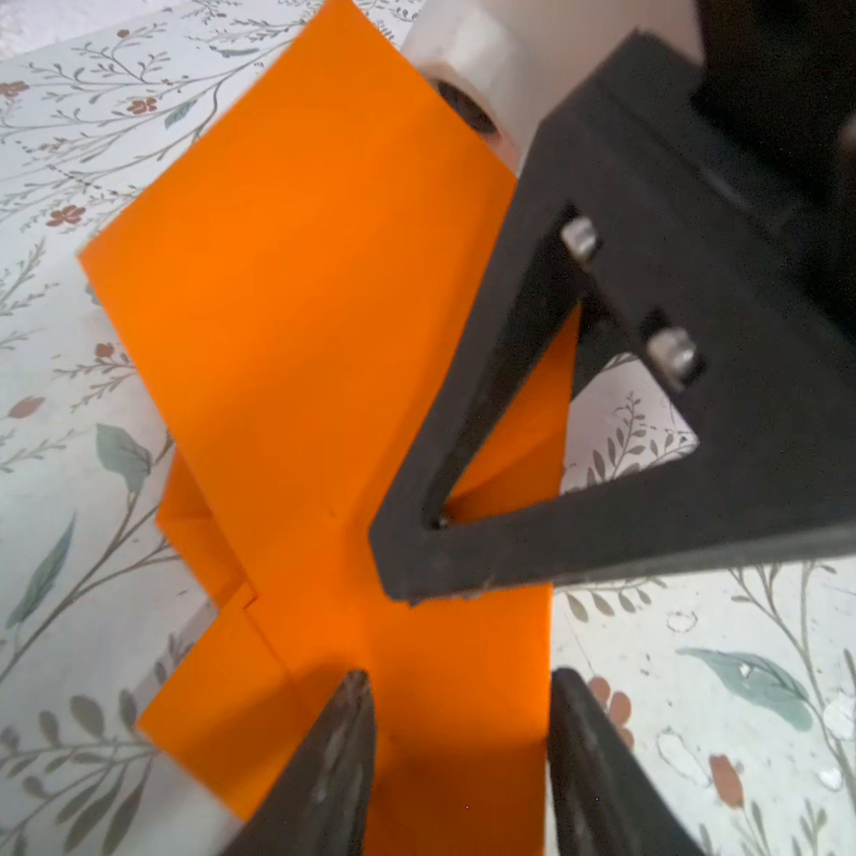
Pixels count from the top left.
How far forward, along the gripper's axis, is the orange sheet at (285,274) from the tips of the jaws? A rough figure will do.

roughly 6 cm

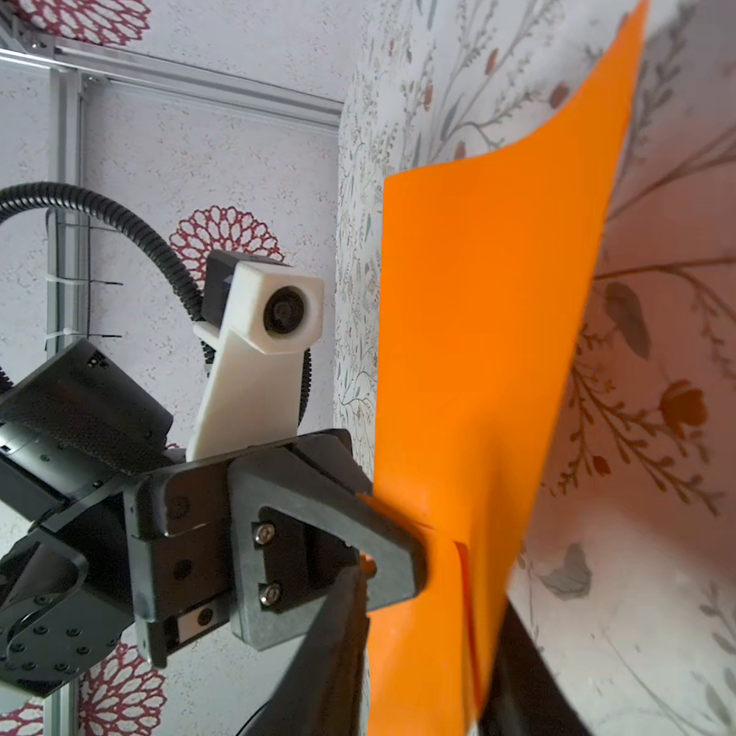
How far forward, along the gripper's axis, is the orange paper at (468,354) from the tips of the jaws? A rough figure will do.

roughly 4 cm

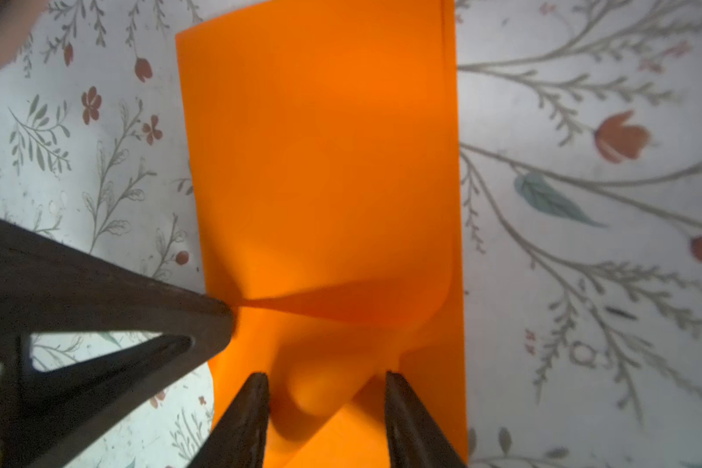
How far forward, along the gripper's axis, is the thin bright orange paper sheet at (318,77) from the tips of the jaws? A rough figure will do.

roughly 5 cm

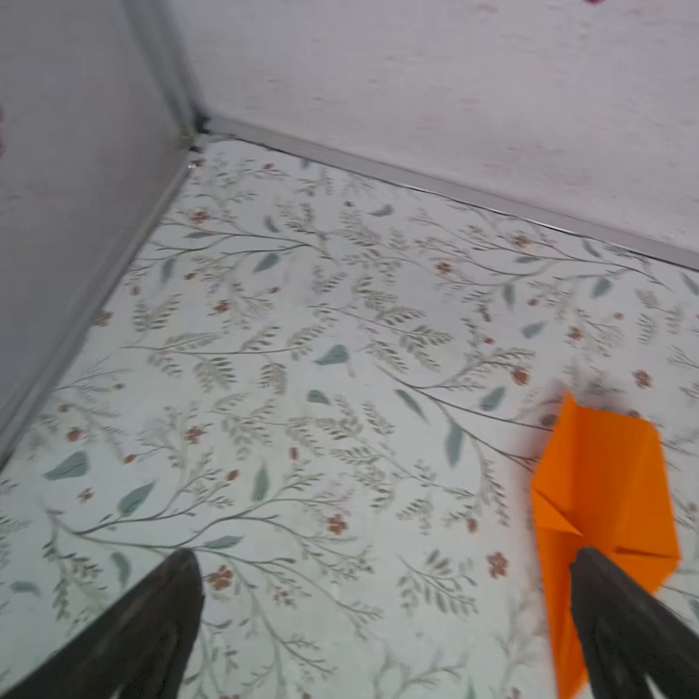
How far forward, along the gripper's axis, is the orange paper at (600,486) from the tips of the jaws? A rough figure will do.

roughly 16 cm

